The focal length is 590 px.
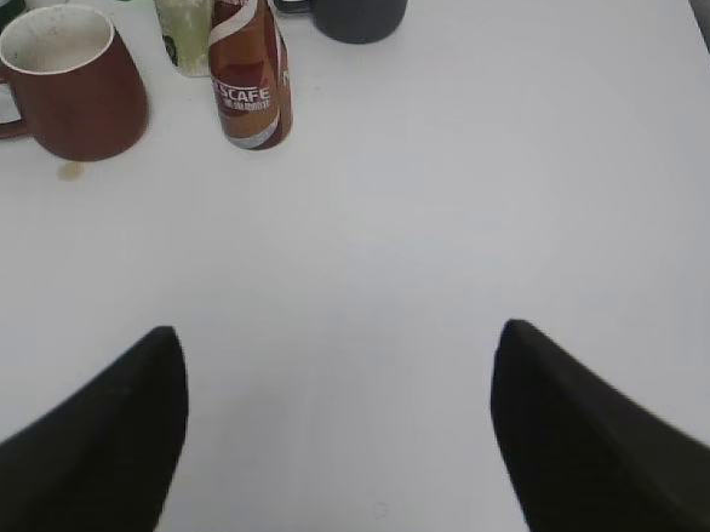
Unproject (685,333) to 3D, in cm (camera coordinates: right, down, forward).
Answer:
(20.9, 4.3, 38.4)

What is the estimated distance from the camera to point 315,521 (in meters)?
0.321

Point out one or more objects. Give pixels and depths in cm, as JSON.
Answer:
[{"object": "red mug", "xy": [62, 81], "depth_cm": 38.6}, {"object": "coffee", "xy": [248, 69], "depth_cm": 39.8}]

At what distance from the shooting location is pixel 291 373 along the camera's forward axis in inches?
14.32

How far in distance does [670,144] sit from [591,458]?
0.462m

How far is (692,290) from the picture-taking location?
40.1cm

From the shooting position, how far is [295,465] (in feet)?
1.100

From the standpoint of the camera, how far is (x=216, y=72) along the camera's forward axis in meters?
0.409

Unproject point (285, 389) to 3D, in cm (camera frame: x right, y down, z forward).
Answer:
(-4.2, 7.4, 35.8)

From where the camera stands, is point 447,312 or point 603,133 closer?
point 447,312

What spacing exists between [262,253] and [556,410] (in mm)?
332

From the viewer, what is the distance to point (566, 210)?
43.4cm

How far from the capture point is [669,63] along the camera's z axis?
523 mm

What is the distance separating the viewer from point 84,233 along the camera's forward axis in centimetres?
41.5

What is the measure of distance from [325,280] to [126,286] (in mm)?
131

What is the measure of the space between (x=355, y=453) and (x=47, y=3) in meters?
0.491

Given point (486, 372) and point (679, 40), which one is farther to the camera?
point (679, 40)
